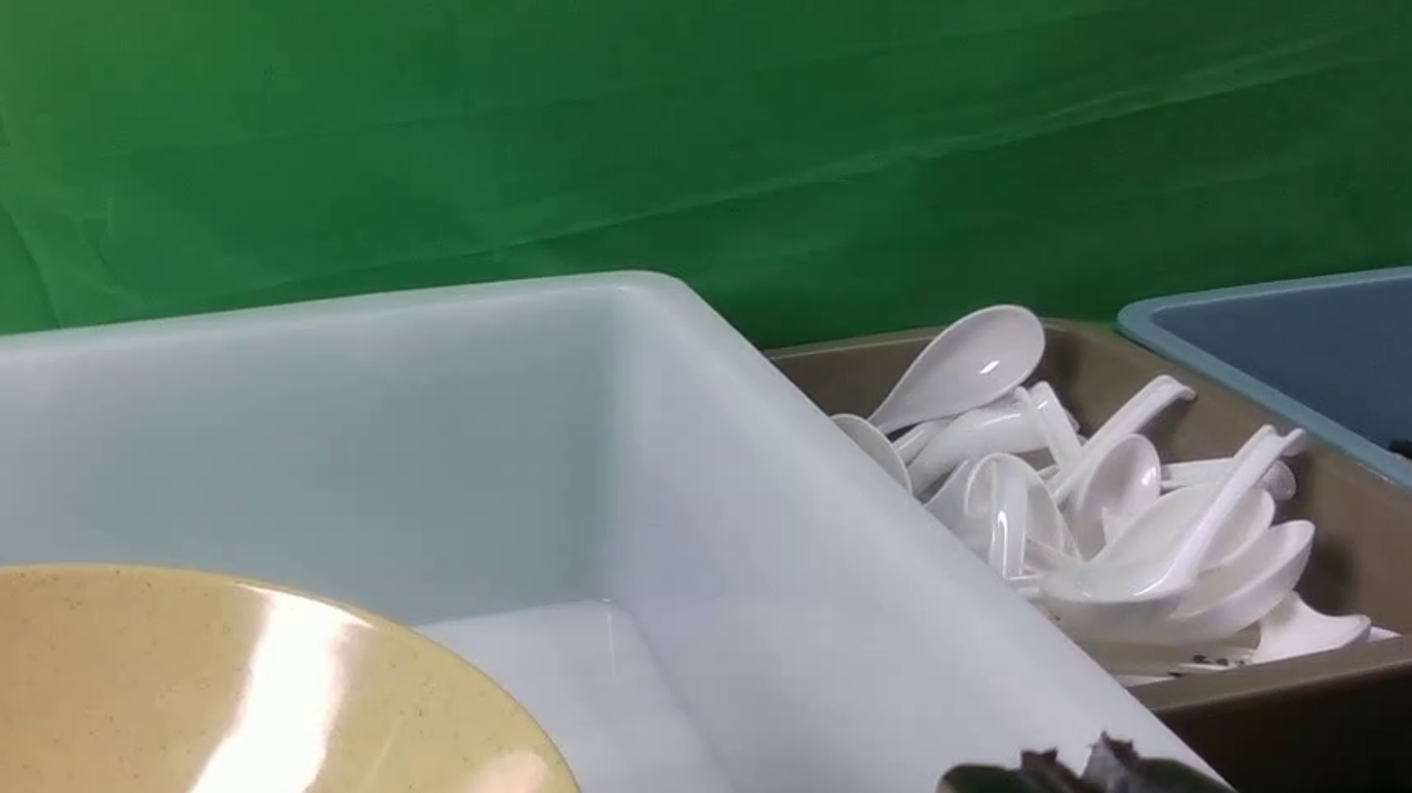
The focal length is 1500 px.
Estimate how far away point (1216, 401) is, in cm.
62.8
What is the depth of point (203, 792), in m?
0.361
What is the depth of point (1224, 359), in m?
0.742
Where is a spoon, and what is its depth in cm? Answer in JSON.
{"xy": [980, 358], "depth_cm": 69.2}
